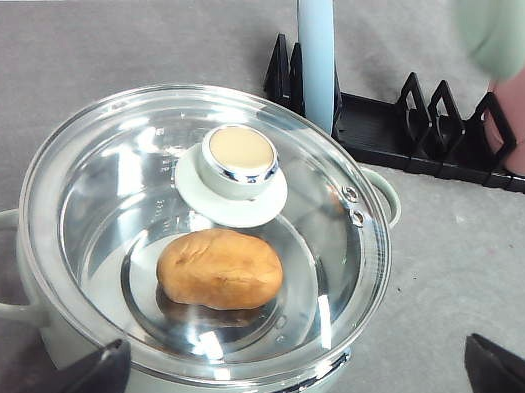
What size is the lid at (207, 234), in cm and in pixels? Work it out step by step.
Actual size ≈ 23.9 cm
Edges: (21, 220), (389, 249)
Size in pixels = √((389 − 21)² + (249 − 220)²) = 369 px
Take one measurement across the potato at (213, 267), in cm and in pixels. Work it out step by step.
Actual size ≈ 9.3 cm
Edges: (159, 258), (282, 280)
Size in pixels = √((282 − 159)² + (280 − 258)²) = 125 px
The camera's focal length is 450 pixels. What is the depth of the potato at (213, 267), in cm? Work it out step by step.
Distance = focal length × actual size ÷ size in pixels = 450 × 9.3 ÷ 125 = 33.5 cm
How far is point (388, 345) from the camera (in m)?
0.454
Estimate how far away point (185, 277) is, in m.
0.330
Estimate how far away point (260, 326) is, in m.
0.389
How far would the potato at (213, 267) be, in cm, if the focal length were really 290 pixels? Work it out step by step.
Distance = focal length × actual size ÷ size in pixels = 290 × 9.3 ÷ 125 = 21.6 cm
